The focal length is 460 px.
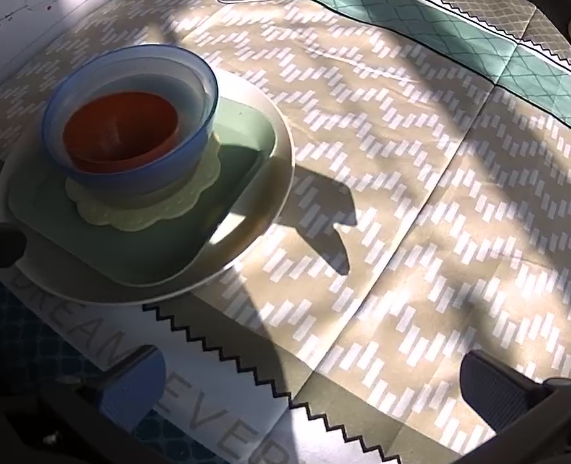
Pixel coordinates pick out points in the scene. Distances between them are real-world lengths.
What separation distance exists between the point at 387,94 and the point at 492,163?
93 millimetres

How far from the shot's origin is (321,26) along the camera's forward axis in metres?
0.367

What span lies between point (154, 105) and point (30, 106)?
15.1 cm

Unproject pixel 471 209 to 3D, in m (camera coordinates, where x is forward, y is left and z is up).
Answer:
(0.273, -0.117, 0.014)

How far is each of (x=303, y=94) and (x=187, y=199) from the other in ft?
0.420

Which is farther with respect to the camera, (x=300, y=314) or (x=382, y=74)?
(x=382, y=74)

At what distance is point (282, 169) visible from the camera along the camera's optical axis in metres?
0.257

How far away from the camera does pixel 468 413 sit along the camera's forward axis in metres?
0.208

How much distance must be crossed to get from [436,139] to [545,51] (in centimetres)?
20.0

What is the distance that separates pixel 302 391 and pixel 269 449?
3.3cm

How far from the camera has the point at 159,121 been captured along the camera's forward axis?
0.248 meters

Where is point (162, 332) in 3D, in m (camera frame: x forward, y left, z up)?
(0.220, 0.061, -0.050)

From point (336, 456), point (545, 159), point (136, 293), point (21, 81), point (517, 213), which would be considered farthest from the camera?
point (21, 81)

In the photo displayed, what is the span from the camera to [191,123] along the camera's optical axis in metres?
0.237

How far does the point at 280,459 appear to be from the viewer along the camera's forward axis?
0.622 feet

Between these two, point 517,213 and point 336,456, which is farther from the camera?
point 517,213

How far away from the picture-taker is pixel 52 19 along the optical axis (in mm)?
367

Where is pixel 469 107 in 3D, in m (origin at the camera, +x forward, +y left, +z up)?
(0.327, -0.142, 0.098)

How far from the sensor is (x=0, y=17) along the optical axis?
315 millimetres

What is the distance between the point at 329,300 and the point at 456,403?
8.7cm

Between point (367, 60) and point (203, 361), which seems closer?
point (203, 361)

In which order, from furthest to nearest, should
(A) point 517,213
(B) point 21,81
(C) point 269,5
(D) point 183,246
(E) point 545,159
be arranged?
(C) point 269,5 → (B) point 21,81 → (E) point 545,159 → (A) point 517,213 → (D) point 183,246

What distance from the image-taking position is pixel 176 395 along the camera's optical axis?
0.659 feet
